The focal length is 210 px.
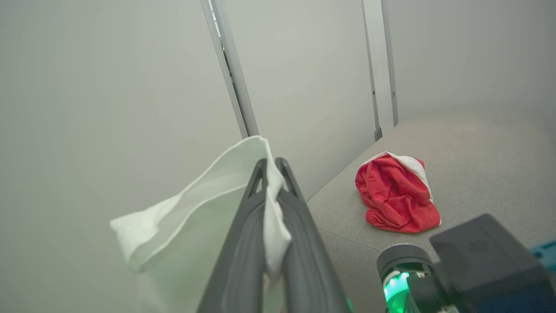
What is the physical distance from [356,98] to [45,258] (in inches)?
54.85

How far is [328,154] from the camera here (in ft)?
3.694

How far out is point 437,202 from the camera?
18.32 inches

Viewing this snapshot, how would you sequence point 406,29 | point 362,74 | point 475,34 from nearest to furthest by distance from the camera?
point 475,34 < point 406,29 < point 362,74

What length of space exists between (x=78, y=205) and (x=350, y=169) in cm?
75.6

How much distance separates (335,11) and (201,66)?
809mm

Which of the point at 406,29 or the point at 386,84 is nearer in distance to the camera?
the point at 406,29

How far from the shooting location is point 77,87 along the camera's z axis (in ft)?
1.426

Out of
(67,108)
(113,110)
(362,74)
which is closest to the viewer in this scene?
(67,108)

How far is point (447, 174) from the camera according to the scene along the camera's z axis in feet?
1.792

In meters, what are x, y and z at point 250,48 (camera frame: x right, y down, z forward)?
(-0.098, -0.356, 0.738)

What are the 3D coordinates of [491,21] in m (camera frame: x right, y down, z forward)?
(0.938, -0.569, 0.877)

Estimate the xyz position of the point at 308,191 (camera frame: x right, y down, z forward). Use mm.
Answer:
(145, 198, 1034)

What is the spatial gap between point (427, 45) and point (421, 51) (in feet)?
0.111

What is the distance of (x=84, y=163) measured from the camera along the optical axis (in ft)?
1.480

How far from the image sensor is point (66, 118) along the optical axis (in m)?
0.426

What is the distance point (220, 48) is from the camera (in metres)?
0.668

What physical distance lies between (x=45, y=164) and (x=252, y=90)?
1.890ft

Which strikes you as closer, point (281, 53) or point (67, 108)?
point (67, 108)

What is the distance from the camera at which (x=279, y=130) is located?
0.870 metres

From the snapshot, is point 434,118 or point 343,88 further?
point 343,88

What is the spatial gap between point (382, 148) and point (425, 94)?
0.645 meters

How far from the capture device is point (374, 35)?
123.7cm
